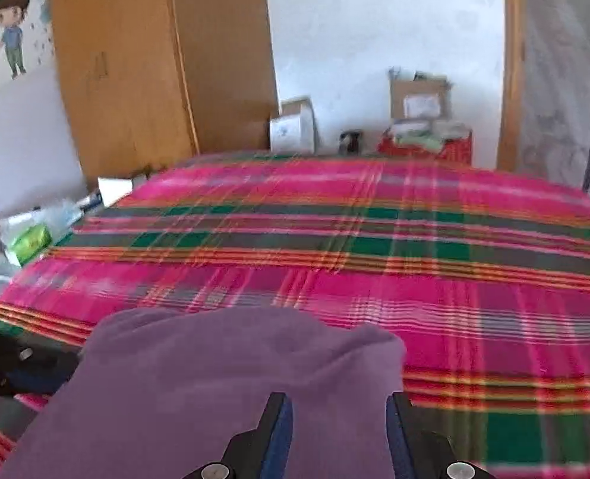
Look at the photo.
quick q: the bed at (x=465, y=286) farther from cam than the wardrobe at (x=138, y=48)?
no
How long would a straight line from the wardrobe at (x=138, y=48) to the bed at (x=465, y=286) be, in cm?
128.8 centimetres
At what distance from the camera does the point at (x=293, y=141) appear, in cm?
151.5 centimetres
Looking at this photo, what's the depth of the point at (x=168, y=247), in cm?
41.8 centimetres
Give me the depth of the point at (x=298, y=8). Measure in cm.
134.5 centimetres
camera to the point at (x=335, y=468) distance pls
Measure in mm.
143 millimetres
